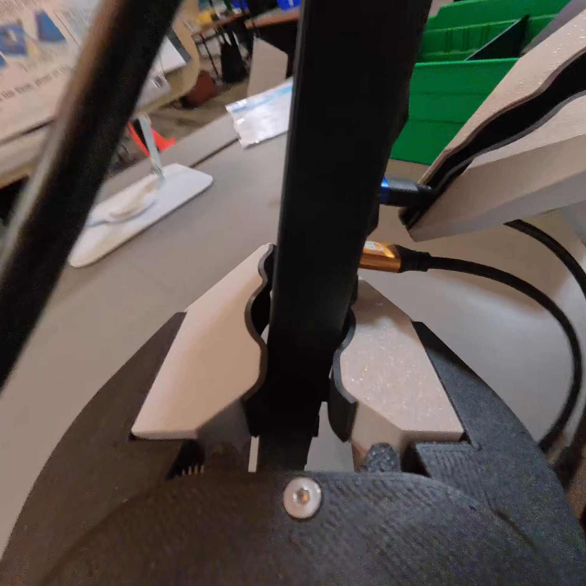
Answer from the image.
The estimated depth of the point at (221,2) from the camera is 444.2 cm.
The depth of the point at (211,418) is 6.7 cm.
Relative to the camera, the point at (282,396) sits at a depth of 9.8 cm.
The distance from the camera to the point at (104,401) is 7.2 cm.
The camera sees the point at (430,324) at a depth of 21.2 cm.
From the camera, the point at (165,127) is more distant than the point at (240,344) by 359.6 cm.
